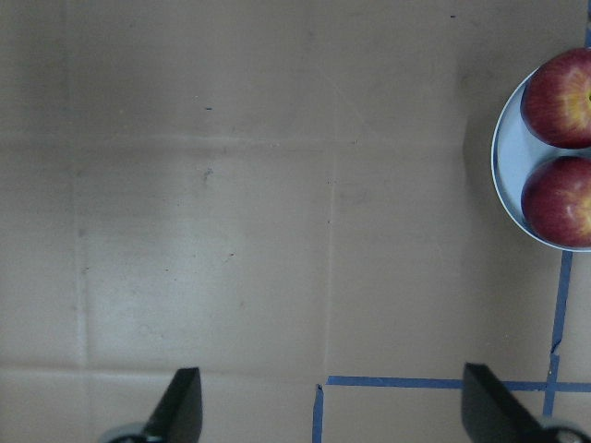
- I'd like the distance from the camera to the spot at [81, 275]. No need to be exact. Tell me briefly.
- Around 42 centimetres.
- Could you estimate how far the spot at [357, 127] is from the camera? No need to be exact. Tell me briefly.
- Around 40 centimetres.
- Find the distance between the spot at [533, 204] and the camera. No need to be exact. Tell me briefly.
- 37 centimetres.
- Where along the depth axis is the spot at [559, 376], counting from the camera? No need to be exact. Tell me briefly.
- Estimated at 43 centimetres.
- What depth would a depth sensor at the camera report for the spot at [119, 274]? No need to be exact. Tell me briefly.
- Roughly 42 centimetres.
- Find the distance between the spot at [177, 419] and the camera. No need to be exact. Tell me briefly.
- Close to 12 centimetres.
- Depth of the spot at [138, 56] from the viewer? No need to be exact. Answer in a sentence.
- Its depth is about 39 centimetres.
